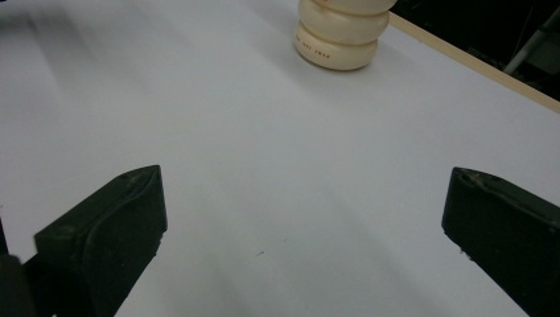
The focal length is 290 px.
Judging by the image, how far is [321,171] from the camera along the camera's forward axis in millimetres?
236

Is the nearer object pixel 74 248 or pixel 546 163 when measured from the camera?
pixel 74 248

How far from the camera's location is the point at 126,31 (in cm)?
33.6

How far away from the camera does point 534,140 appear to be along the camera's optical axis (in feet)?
0.975

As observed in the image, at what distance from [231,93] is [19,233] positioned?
0.633 feet

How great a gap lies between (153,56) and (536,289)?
34.5cm

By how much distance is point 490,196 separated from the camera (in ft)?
0.236

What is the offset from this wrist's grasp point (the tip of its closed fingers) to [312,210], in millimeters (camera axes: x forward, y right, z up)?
(98, 15, -32)

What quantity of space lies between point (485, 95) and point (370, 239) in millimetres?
266

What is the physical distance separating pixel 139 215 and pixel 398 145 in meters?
0.246

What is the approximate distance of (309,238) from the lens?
19.6 cm

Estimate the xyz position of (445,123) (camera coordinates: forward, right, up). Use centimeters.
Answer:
(29.8, 17.3, 3.6)

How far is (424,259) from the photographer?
19.6cm

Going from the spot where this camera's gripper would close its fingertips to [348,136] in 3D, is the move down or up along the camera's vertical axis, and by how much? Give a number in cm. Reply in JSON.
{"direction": "up", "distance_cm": 2.6}

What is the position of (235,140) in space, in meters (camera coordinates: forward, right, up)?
(0.246, -0.037, 0.015)

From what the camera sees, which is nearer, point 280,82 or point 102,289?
point 102,289

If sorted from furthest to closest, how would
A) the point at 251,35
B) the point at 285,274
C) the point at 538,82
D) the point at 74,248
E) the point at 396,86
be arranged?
1. the point at 538,82
2. the point at 251,35
3. the point at 396,86
4. the point at 285,274
5. the point at 74,248

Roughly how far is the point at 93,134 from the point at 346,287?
22.3cm

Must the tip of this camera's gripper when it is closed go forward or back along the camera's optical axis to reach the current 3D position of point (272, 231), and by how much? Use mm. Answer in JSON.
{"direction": "forward", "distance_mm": 83}

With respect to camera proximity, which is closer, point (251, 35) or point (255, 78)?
point (255, 78)

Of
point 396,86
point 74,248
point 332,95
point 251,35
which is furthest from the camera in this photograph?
point 251,35

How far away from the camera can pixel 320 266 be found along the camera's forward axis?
7.26 inches

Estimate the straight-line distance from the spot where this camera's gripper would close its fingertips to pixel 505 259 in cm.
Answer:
6.6

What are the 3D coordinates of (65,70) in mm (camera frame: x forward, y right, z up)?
(276, -207, 85)

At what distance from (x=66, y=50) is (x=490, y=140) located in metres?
0.445

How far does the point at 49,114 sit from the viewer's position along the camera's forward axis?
238mm

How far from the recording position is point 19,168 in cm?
20.2
